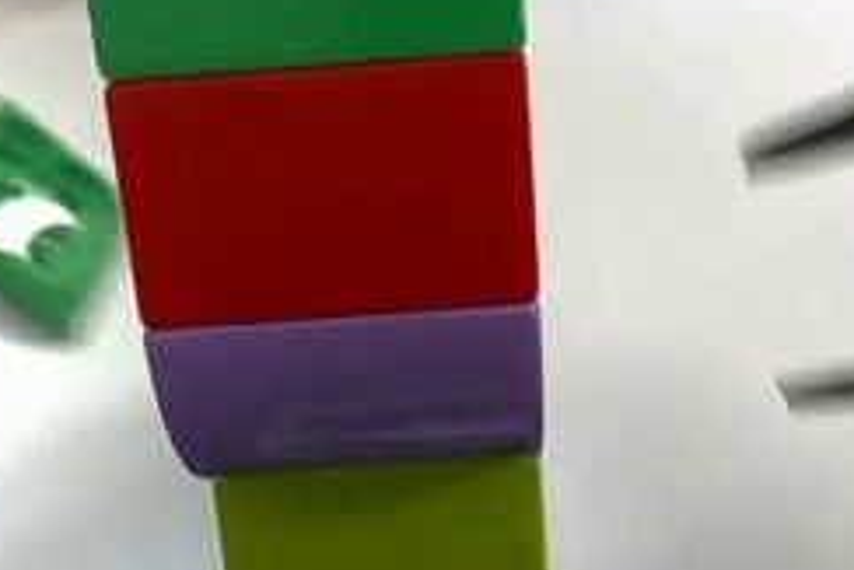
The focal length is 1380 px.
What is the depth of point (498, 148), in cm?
10.4
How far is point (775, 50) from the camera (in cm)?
57.4
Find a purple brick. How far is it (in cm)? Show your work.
Pixel: (400, 386)
Endpoints: (162, 406), (539, 379)
Apparent size = √((539 - 162)² + (406 - 379)²) = 378 px
Actual size ≈ 3.1 cm
Distance from the camera = focal length × actual size / apparent size = 1380 × 3.1 / 378 = 11.3 cm
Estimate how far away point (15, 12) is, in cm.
32.3
